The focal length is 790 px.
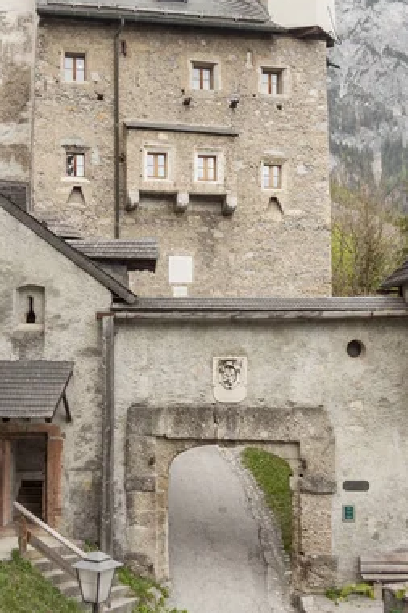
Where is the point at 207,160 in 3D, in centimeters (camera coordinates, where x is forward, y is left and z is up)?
(2855, -12, 529)

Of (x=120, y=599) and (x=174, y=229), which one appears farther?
(x=174, y=229)

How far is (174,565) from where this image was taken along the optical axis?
675 inches

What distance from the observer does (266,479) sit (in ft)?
77.5

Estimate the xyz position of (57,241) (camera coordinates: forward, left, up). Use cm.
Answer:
(1632, 304, 136)

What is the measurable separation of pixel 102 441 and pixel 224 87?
1702 centimetres

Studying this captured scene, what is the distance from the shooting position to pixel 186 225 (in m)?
28.3

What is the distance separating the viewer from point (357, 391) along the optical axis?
16.2 meters

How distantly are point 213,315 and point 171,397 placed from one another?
1.90 meters

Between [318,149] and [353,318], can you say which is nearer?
[353,318]

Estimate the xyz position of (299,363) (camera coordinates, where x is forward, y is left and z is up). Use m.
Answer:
(16.28, -1.95, -1.17)

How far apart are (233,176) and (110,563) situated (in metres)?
21.5

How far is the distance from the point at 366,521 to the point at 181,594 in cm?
397

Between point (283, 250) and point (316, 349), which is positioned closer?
point (316, 349)

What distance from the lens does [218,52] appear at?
2895cm

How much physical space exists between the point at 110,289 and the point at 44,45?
574 inches

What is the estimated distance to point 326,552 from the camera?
15.8 metres

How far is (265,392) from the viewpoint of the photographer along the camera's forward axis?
1622 centimetres

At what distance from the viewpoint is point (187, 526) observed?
19.5 meters

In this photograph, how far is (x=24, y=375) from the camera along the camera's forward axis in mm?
15690

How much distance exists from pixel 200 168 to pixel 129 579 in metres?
16.7
